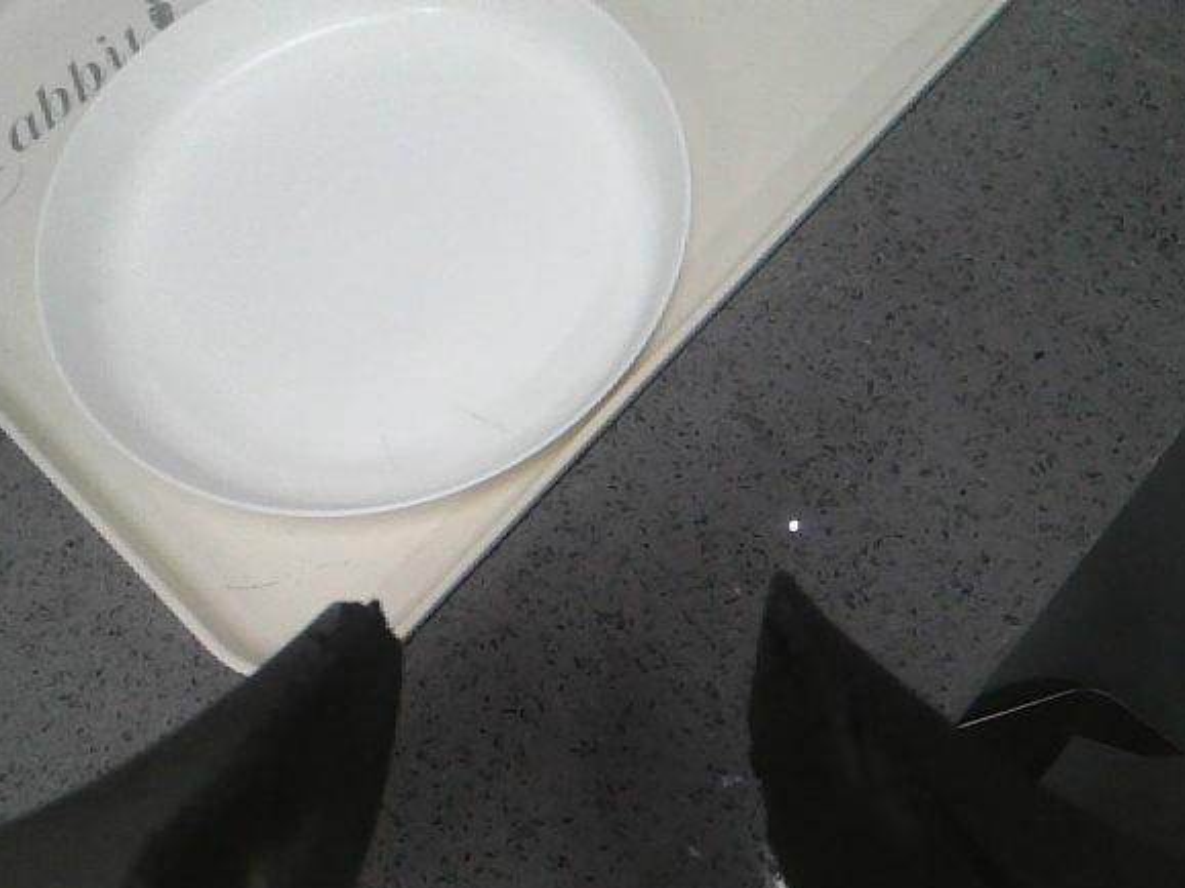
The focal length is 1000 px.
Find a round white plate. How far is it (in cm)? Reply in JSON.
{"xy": [361, 245], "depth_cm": 29.8}
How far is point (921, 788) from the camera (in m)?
0.079
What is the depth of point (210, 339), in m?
0.290
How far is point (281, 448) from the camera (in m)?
0.275
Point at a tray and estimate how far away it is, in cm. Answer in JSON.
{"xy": [786, 87], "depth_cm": 30.7}
